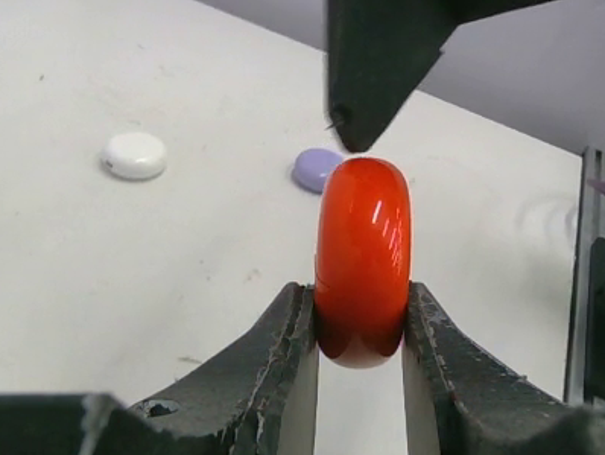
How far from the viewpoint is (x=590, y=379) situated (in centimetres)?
41.7

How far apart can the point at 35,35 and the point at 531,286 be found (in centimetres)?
54.5

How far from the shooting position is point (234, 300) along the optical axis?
41.5 centimetres

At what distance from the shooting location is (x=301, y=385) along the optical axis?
10.4 cm

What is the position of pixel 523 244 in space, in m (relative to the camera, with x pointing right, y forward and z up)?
(0.204, 0.533, -0.015)

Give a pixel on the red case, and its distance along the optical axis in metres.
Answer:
[362, 256], 0.120 metres

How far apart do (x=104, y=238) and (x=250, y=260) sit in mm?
103

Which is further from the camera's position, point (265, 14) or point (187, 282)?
point (265, 14)

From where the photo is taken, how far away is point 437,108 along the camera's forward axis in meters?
0.705

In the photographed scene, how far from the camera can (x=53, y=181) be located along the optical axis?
0.470 metres

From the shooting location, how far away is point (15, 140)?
1.635ft

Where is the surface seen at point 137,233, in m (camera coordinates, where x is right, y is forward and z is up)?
(-0.119, 0.446, -0.004)

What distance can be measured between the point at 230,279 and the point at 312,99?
0.963ft

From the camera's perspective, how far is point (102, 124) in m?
0.540

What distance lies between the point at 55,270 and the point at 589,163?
0.588 metres

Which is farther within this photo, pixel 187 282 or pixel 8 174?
pixel 8 174

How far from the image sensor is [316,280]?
12.7 cm

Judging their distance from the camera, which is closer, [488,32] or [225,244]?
[225,244]
